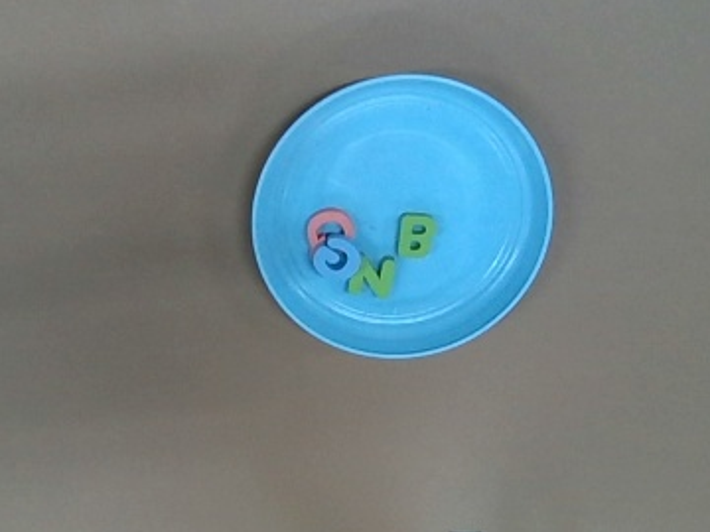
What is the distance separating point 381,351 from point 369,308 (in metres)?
0.03

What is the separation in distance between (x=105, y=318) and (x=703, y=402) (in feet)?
1.49

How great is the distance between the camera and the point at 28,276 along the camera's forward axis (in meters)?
0.53

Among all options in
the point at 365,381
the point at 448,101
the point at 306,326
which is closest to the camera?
the point at 448,101

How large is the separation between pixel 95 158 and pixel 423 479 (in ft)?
1.16

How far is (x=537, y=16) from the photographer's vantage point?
19.31 inches

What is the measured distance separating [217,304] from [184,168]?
4.07 inches

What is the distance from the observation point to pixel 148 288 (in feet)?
1.77

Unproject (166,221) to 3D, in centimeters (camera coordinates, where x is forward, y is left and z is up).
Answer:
(52.3, 13.2, 3.1)

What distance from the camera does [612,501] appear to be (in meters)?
0.64

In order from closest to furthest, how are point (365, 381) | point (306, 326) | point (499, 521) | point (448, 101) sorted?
1. point (448, 101)
2. point (306, 326)
3. point (365, 381)
4. point (499, 521)

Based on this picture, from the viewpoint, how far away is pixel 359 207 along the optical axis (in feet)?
1.73

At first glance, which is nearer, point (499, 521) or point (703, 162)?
point (703, 162)

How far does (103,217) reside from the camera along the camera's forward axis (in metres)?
0.52

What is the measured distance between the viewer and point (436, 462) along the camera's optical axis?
612mm

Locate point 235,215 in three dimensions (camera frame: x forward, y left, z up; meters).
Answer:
(0.525, 0.083, 0.035)

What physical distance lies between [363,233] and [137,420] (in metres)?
0.23

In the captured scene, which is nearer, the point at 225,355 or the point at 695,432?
the point at 225,355

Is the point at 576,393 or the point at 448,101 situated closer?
the point at 448,101

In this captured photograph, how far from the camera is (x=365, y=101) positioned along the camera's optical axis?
49.4 cm

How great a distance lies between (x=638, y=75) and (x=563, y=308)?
16.7 cm

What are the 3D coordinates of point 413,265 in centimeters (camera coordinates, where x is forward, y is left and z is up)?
(54.4, -3.9, 0.1)

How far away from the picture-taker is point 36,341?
1.804 feet
